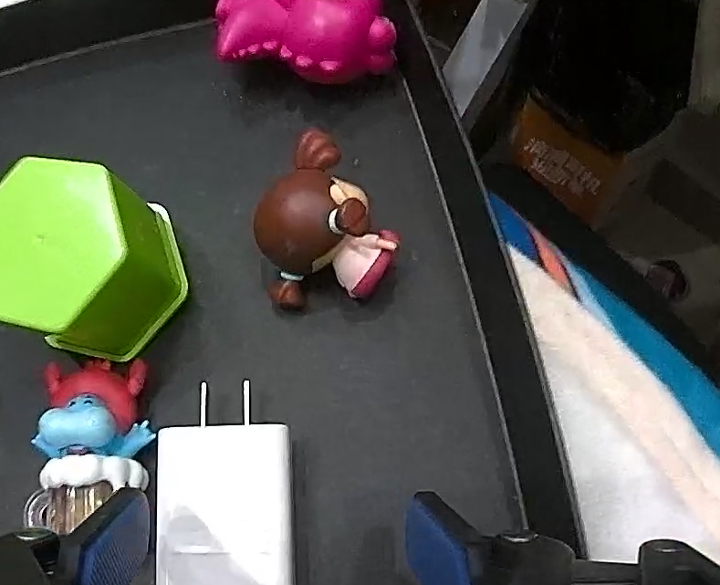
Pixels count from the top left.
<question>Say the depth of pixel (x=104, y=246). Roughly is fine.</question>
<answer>~6 in</answer>
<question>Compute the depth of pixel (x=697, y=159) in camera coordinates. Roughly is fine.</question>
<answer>~29 in</answer>
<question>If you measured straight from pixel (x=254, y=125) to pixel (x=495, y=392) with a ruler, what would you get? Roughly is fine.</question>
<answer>~5 in</answer>
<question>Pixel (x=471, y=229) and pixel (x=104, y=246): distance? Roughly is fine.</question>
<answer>~4 in</answer>
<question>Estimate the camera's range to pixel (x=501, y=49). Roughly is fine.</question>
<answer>~21 in</answer>
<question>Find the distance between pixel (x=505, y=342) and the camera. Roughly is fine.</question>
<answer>~8 in</answer>
